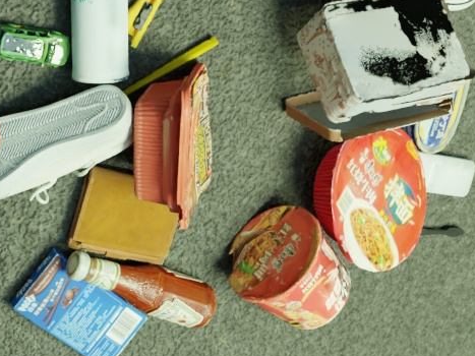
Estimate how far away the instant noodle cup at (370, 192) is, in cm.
122.0
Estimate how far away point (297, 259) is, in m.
1.142
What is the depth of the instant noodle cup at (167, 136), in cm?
108.5
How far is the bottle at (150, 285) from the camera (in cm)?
114.9
